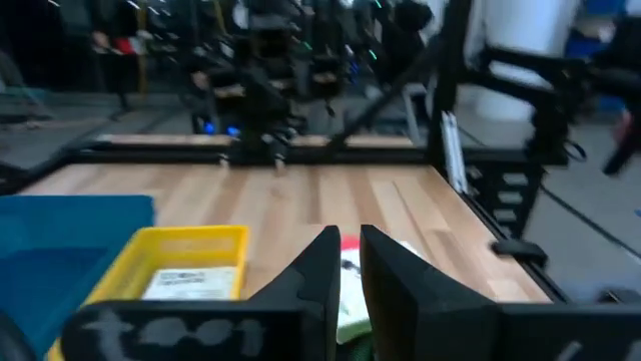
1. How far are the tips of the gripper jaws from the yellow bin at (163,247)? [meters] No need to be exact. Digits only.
0.28
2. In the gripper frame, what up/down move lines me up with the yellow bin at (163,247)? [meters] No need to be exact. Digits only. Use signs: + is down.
0.12
